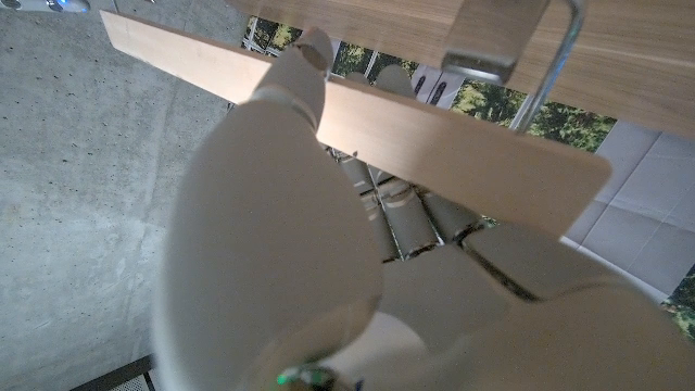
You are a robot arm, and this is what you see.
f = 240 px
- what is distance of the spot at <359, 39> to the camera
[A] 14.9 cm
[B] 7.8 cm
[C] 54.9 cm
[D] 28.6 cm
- C
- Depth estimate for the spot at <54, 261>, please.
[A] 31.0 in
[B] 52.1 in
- A
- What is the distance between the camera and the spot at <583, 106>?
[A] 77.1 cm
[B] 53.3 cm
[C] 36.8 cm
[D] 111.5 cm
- C
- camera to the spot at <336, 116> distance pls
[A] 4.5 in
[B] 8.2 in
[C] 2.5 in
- A
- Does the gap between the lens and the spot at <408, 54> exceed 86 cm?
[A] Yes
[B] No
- B
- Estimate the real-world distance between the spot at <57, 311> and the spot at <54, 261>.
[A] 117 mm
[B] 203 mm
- B
